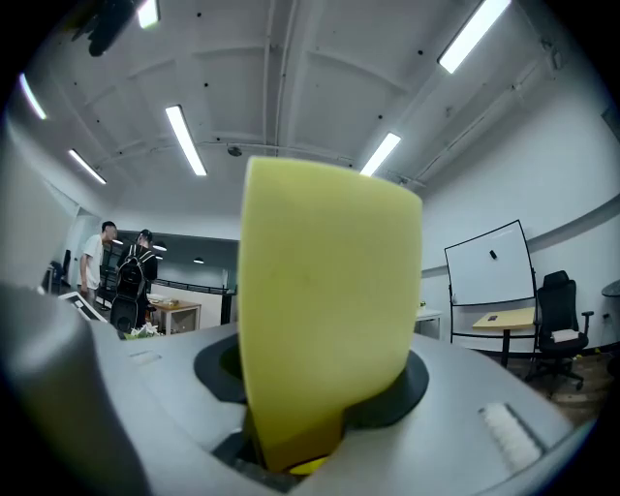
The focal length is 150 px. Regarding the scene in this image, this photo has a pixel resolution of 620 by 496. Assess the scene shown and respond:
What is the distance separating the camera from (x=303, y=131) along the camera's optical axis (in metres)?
1.94

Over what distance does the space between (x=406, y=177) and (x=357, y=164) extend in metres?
0.87

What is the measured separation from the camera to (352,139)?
2.04 m

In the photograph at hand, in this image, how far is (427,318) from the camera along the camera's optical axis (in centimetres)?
160.9

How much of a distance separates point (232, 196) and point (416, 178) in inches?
149.01

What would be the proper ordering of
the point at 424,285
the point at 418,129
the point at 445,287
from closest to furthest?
the point at 418,129 < the point at 445,287 < the point at 424,285

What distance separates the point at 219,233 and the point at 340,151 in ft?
9.37

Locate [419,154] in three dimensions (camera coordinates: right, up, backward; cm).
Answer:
(179.2, 153.4, -188.1)

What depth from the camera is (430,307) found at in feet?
6.72

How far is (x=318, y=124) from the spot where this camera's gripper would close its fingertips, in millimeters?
2542

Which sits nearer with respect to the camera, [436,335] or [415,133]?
[415,133]

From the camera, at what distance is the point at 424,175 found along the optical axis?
2.12 metres

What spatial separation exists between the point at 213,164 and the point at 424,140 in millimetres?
3884

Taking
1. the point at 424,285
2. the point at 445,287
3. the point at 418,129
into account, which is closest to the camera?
the point at 418,129

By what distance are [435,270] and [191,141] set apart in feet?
13.45

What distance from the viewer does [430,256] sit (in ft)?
7.05

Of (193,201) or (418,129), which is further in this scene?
(193,201)

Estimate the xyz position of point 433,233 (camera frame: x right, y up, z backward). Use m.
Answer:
(2.103, 0.213, -2.120)

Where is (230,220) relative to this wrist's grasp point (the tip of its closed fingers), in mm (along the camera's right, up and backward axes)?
(-1778, 612, -2790)

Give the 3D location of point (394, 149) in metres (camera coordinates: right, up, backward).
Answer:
(1.329, 1.565, -1.934)

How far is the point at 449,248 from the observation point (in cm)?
172.3

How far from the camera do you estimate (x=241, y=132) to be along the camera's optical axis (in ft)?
6.39

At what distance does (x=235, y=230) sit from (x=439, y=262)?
387.4 centimetres

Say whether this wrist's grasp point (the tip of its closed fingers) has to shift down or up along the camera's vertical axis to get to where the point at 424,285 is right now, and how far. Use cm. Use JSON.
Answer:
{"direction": "down", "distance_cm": 66.3}

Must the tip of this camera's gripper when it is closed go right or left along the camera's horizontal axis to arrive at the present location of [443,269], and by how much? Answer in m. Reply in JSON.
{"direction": "right", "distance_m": 2.154}

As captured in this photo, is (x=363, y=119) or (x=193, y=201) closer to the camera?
(x=363, y=119)

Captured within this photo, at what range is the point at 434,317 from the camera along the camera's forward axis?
5.206 feet
